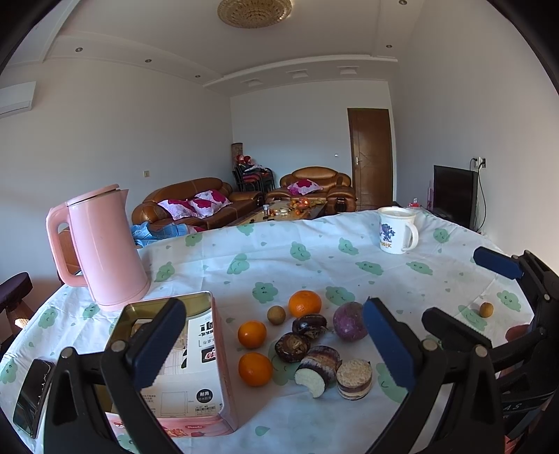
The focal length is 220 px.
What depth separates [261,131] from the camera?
13.808 feet

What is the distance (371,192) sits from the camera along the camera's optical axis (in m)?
3.977

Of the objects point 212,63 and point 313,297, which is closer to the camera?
point 313,297

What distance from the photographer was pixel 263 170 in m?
4.141

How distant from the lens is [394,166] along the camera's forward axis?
3.657 meters

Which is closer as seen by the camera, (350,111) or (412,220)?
(412,220)

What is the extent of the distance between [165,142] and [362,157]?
3604mm

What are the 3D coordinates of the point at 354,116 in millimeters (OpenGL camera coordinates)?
(1623, 2457, -3567)

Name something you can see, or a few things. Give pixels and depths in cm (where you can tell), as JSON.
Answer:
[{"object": "small brown longan", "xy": [276, 314], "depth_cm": 28.0}, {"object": "open pink tin box", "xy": [188, 353], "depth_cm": 23.3}, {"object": "stray small fruit", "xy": [486, 310]}, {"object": "pink kettle", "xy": [104, 247], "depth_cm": 29.8}, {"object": "phone", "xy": [33, 396]}, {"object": "purple passion fruit", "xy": [349, 320], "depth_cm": 22.4}]

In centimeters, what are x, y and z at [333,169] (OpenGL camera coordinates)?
(121.6, 139.8, -404.8)

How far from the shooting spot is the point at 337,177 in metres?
3.665

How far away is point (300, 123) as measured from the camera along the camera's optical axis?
3.916m

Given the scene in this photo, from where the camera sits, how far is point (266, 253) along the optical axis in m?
0.487

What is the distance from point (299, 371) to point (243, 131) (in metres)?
4.915

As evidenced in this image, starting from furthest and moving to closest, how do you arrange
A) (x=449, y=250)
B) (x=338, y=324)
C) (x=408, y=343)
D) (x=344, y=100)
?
1. (x=344, y=100)
2. (x=449, y=250)
3. (x=338, y=324)
4. (x=408, y=343)

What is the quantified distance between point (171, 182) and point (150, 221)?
3.365 ft

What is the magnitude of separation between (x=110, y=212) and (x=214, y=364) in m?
0.309

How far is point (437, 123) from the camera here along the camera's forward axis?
5.661 ft
